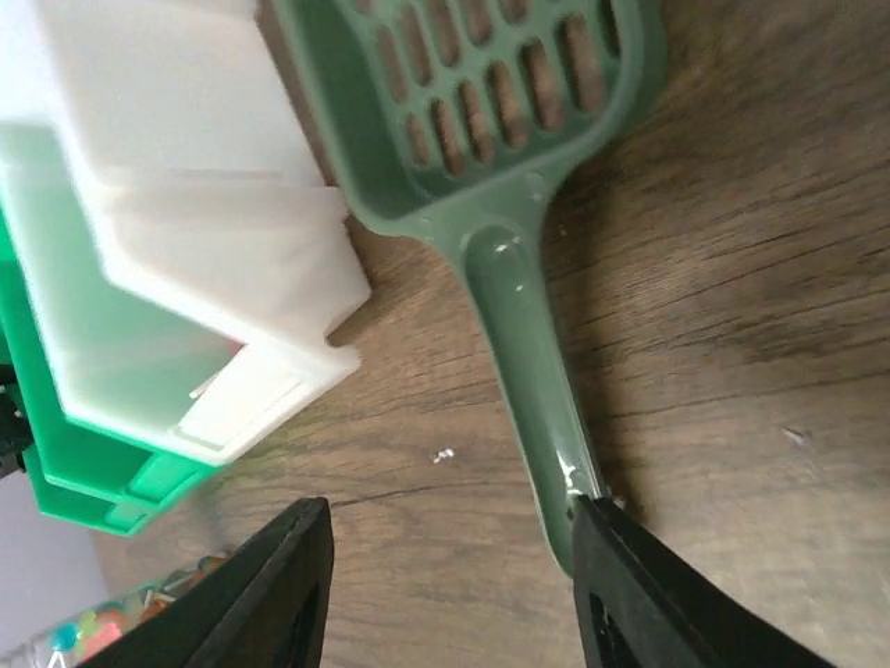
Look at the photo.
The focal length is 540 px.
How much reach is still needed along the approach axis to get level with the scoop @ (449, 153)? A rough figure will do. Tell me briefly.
3in in the pointing direction.

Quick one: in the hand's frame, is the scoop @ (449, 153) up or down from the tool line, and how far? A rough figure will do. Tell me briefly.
2in up.

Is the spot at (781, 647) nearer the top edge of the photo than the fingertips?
No.

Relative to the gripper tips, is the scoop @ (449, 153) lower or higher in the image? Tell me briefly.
In the image, the scoop @ (449, 153) appears higher than the gripper tips.

